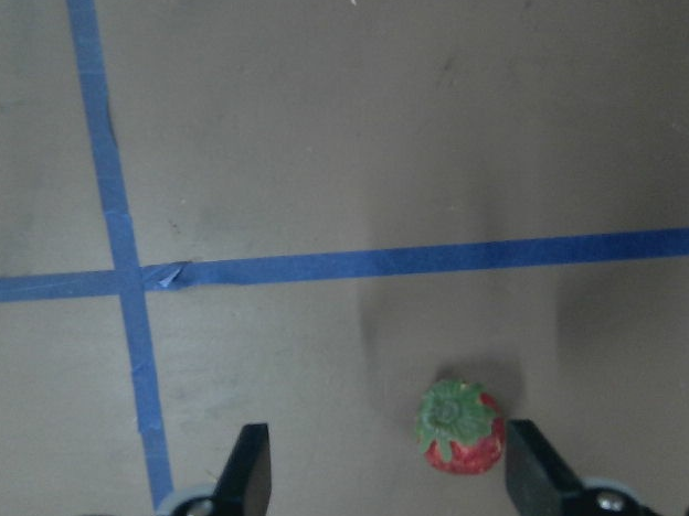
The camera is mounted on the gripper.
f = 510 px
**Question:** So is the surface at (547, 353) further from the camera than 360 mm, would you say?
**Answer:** no

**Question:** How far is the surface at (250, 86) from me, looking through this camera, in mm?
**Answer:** 181 mm

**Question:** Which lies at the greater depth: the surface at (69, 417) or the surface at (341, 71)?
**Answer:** the surface at (69, 417)

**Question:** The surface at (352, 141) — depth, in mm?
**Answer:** 181 mm

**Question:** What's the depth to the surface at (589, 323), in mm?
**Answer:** 186 mm

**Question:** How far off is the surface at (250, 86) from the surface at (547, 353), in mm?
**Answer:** 145 mm

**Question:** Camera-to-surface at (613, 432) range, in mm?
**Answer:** 192 mm

